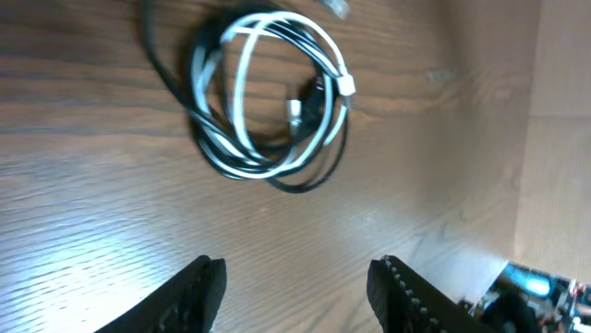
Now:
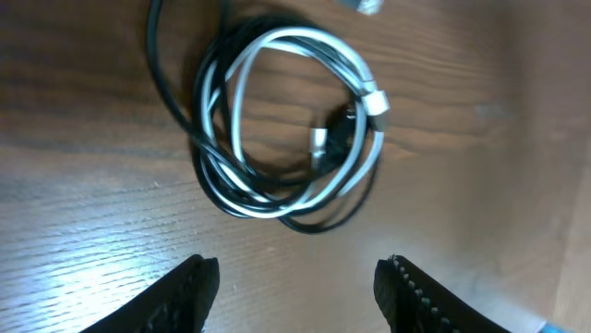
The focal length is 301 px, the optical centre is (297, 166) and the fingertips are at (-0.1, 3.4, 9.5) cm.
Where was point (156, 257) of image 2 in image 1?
[168, 222]
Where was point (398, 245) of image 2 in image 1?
[373, 201]
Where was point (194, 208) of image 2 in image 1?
[196, 178]
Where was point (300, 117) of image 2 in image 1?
[277, 91]
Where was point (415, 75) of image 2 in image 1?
[371, 48]
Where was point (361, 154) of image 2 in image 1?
[332, 120]
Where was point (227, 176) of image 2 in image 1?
[221, 147]
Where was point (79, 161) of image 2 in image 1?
[95, 142]
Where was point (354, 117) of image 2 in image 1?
[323, 88]
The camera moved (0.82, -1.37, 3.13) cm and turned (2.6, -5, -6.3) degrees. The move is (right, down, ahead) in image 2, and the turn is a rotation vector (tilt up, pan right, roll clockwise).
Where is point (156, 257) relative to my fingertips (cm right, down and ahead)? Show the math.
In image 1: (168, 222)
Lens distortion: small
With the camera's turn undone = (168, 222) rotated by (-2.6, 5, 6.3) degrees = (191, 221)
Shift in y = 221 − 257 = -36 px
Pixels from centre = 221 − 166 = 55 px
Depth = (focal length × move down − pixels from centre × move ahead) ÷ shift = (301 × (-1.37) − 55 × 3.13) ÷ (-36) = (-412.37 − 172.15) ÷ (-36) = -584.52 ÷ (-36) = 16.2 cm
Right of the camera = (x − centre x) × depth ÷ focal length = (156 − 297) × 16.2 ÷ 301 = -7.6 cm
Down from the camera = (y − centre y) × depth ÷ focal length = (257 − 166) × 16.2 ÷ 301 = 4.9 cm
From the fingertips = (right, down, depth) − fingertips = (-7.6, 4.9, 16.2) − (-0.1, 3.4, 9.5) = (-7.5, 1.5, 6.7) cm
If I closed now, would that point be between the fingertips? no
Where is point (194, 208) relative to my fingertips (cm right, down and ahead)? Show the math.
In image 1: (196, 178)
Lens distortion: small
With the camera's turn undone = (196, 178) rotated by (-2.6, 5, 6.3) degrees = (223, 182)
Shift in x = 223 − 194 = 29 px
Pixels from centre = 223 − 297 = -74 px
Depth = (focal length × move right − pixels from centre × move ahead) ÷ shift = (301 × 0.82 − (-74) × 3.13) ÷ 29 = (246.82 − (-231.62)) ÷ 29 = 478.44 ÷ 29 = 16.5 cm
Right of the camera = (x − centre x) × depth ÷ focal length = (194 − 297) × 16.5 ÷ 301 = -5.6 cm
Down from the camera = (y − centre y) × depth ÷ focal length = (208 − 166) × 16.5 ÷ 301 = 2.3 cm
From the fingertips = (right, down, depth) − fingertips = (-5.6, 2.3, 16.5) − (-0.1, 3.4, 9.5) = (-5.5, -1.1, 7.0) cm
If I closed now, would that point be between the fingertips? no
